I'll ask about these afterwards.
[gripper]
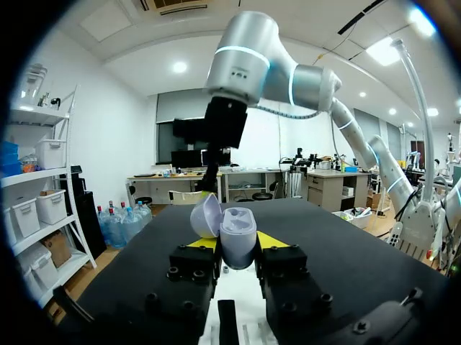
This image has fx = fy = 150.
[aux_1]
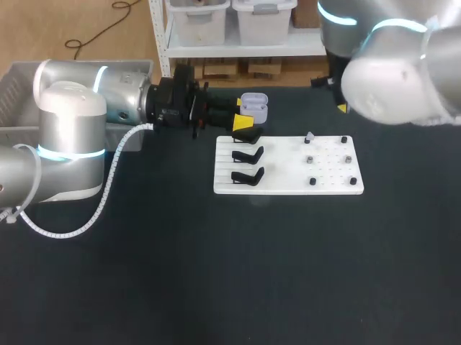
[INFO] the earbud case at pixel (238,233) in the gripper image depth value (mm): 93
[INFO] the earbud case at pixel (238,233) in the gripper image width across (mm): 24
